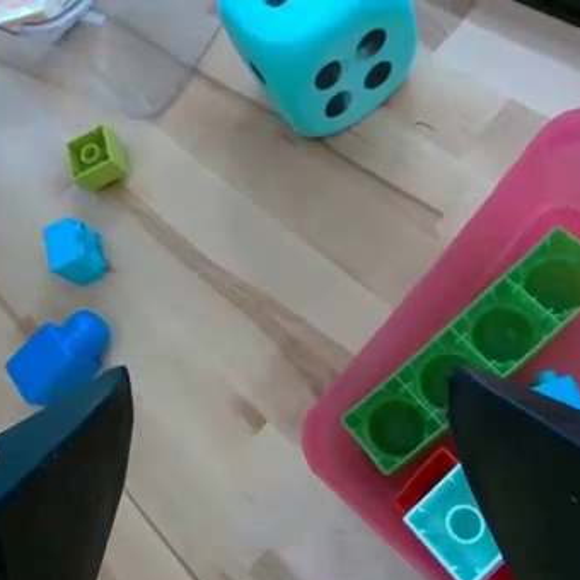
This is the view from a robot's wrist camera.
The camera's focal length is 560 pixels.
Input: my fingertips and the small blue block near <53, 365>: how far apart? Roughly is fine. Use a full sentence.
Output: From the fingertips, the distance to the small blue block near <53, 365> comes to 0.24 m.
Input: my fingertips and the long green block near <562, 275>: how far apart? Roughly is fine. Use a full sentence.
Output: From the fingertips, the distance to the long green block near <562, 275> comes to 0.18 m.
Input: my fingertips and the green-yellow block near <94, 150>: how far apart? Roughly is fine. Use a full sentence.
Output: From the fingertips, the distance to the green-yellow block near <94, 150> comes to 0.31 m.
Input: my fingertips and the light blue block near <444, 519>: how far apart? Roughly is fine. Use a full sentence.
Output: From the fingertips, the distance to the light blue block near <444, 519> comes to 0.13 m.
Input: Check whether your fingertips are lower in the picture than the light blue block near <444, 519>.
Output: No.
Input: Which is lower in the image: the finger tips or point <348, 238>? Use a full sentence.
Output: The finger tips are lower in the image.
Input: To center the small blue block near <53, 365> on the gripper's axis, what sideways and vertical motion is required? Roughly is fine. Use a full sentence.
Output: The sideways and vertical offset from the gripper's axis to the small blue block near <53, 365> is 0.12 m left and 0.09 m down.
